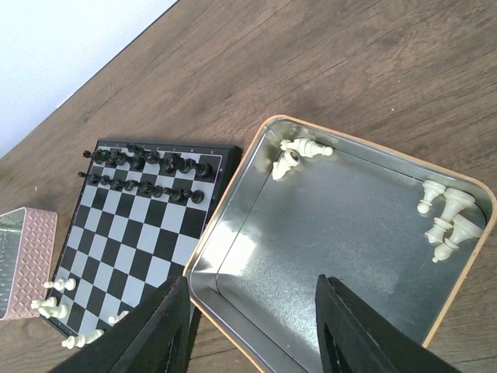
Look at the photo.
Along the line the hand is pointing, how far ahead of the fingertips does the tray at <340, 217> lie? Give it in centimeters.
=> Still 16.1 centimeters.
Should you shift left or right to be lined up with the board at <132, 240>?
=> Should be left.
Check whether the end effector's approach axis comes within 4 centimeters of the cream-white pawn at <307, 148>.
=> no
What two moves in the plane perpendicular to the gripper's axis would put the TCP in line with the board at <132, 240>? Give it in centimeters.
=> It's 15.0 centimeters to the left and 15.2 centimeters down in the gripper's frame.
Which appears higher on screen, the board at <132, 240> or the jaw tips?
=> The board at <132, 240> is higher in the image.
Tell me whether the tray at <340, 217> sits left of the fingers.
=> no
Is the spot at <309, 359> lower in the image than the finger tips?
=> Yes.
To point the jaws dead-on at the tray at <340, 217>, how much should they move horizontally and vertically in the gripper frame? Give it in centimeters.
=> Aligning the claw with the tray at <340, 217> in the end effector's frame takes 7.9 centimeters to the right and 6.8 centimeters down.
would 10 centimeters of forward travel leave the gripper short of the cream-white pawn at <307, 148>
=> yes
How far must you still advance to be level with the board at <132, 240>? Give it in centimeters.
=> 24.3 centimeters.
